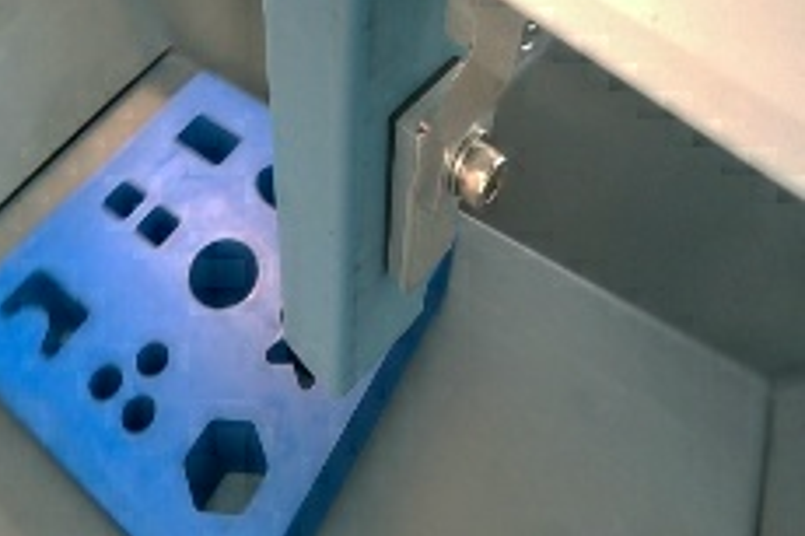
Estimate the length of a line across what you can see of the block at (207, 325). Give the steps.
True size ≈ 23.2 cm
Edge pixels: (77, 189), (348, 472)
Size in pixels = √((348 − 77)² + (472 − 189)²) = 392 px
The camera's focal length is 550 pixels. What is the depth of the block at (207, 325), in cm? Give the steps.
Distance = focal length × true size ÷ size in pixels = 550 × 23.2 ÷ 392 = 32.6 cm
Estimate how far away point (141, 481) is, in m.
0.27
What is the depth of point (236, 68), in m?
0.49
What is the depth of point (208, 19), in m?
0.49
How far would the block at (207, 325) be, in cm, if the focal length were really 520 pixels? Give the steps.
Distance = focal length × true size ÷ size in pixels = 520 × 23.2 ÷ 392 = 30.8 cm
